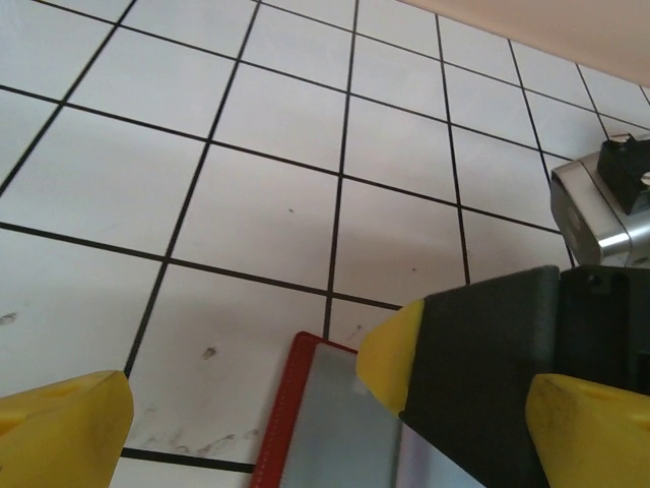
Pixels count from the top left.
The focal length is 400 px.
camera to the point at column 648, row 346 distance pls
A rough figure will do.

From the lens, the point at column 648, row 346 is about 0.09 meters away.

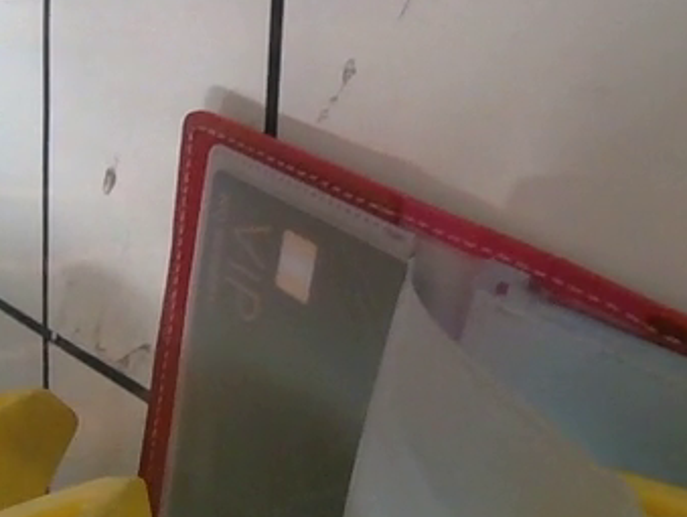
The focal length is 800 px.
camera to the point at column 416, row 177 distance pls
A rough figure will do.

From the lens, the point at column 416, row 177 is about 0.13 meters away.

